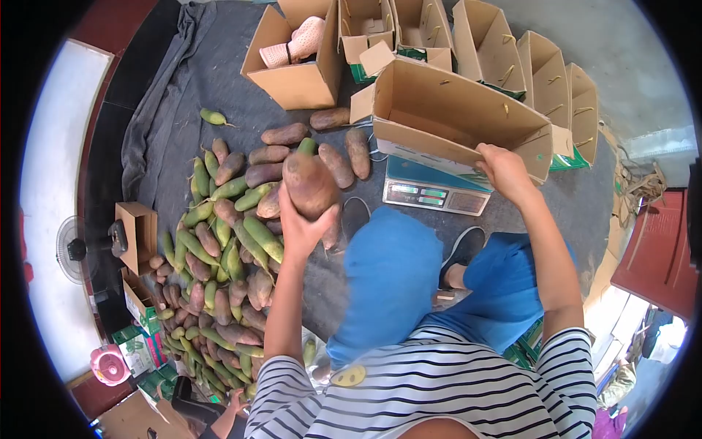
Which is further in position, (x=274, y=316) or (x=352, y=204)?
(x=352, y=204)

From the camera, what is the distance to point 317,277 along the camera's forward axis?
75.9 centimetres

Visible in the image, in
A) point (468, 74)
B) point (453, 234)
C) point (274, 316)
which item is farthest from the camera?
point (453, 234)

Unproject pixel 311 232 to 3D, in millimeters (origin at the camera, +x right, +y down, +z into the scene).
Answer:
(-82, 28, 346)

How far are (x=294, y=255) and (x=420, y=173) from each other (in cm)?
42.3

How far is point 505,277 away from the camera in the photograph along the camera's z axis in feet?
1.21

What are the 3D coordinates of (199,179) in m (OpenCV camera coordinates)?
(-0.674, -0.146, 0.739)

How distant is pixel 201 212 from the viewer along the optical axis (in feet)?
2.34

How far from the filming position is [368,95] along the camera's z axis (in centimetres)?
36.1

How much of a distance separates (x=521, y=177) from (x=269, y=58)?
0.64 m

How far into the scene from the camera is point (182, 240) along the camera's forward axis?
694mm

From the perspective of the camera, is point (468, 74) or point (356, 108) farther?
point (468, 74)

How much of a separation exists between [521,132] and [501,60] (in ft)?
1.18

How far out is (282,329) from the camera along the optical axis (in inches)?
12.92

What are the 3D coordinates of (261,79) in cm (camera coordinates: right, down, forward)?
(-28.9, -38.1, 50.5)

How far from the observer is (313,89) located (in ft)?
1.92

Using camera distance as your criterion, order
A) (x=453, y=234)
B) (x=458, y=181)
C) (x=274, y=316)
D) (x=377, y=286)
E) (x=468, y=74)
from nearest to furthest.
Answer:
1. (x=377, y=286)
2. (x=274, y=316)
3. (x=468, y=74)
4. (x=458, y=181)
5. (x=453, y=234)

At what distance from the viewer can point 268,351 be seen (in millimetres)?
318

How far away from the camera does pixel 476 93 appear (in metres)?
0.37

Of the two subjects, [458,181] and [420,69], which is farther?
[458,181]

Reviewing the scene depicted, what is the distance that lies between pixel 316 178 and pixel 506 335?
0.46 m

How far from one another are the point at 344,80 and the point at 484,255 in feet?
2.41

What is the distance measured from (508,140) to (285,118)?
0.73 metres
